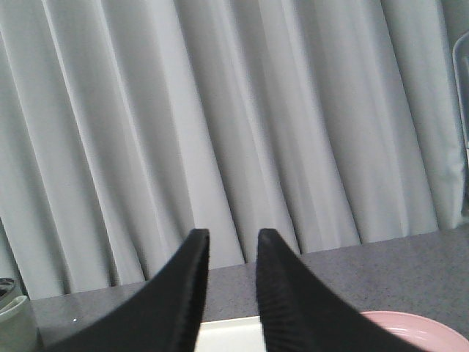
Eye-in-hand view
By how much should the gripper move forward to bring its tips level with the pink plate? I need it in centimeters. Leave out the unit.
21.7

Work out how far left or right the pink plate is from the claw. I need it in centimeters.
right by 22.2

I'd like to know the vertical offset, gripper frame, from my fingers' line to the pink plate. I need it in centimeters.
down by 26.0

